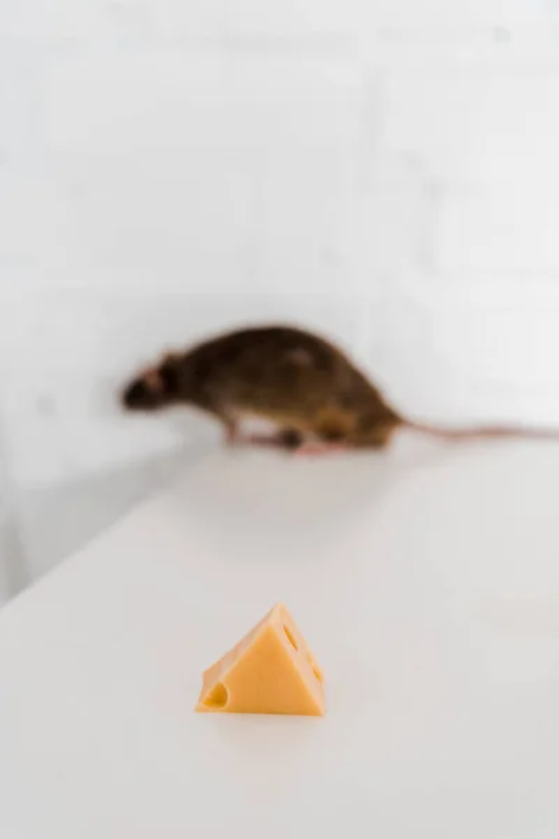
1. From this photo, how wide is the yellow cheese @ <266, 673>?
4 cm.
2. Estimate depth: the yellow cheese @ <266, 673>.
35 cm.
